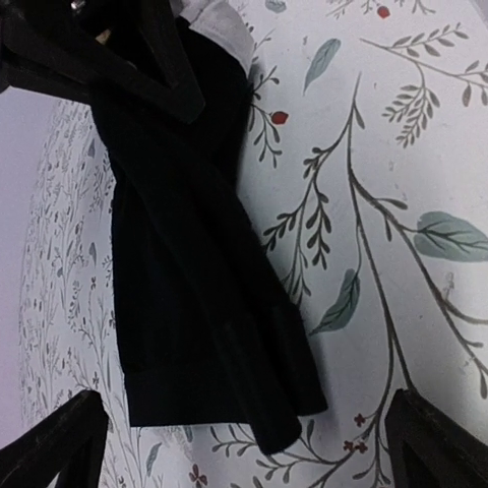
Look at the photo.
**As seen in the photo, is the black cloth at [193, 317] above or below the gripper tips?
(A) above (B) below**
A

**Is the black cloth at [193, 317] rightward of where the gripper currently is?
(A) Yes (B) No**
B

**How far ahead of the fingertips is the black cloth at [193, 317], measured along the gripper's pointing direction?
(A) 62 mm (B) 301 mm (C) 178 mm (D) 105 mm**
A

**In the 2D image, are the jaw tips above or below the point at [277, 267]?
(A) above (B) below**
B

